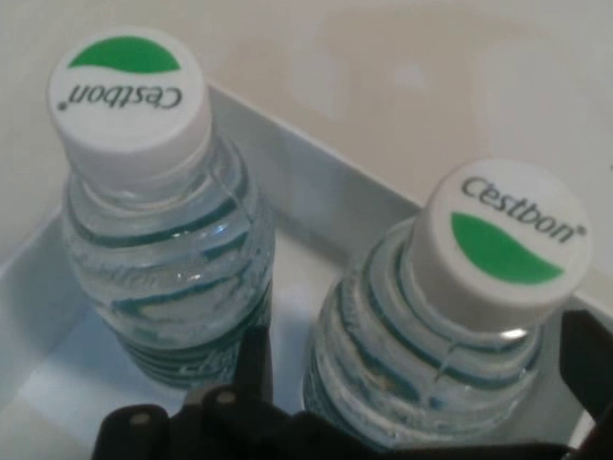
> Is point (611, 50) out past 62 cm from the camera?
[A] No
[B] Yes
[A]
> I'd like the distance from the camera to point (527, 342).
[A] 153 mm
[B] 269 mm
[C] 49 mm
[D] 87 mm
[A]
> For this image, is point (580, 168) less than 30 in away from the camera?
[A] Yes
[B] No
[A]
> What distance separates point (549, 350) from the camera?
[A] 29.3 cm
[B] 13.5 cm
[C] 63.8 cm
[A]
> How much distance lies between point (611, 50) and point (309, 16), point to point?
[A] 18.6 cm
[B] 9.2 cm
[A]
